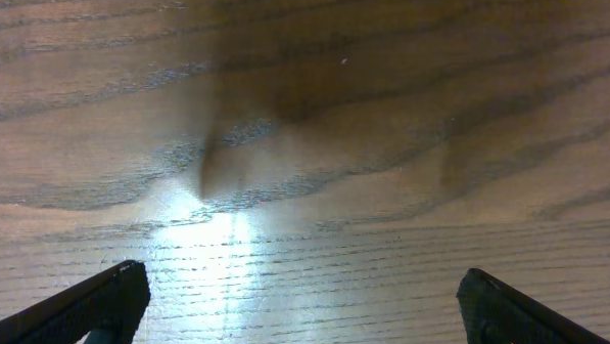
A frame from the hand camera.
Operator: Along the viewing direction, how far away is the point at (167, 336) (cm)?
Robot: Approx. 14.3 centimeters
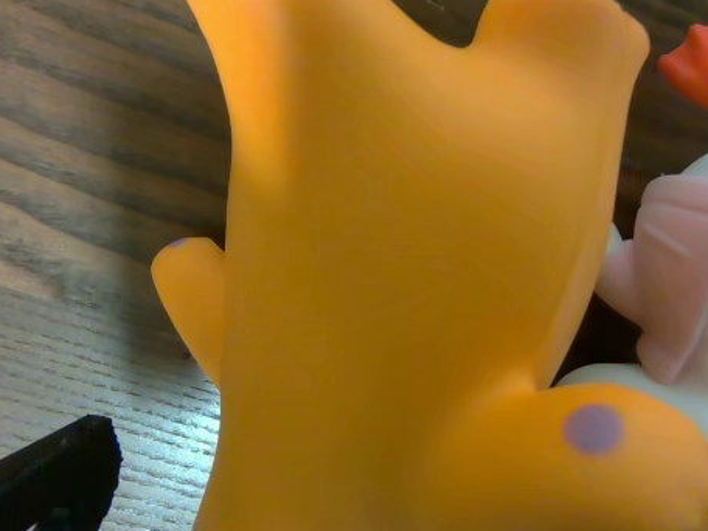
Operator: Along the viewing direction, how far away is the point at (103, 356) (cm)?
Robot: Approx. 12.5 centimeters
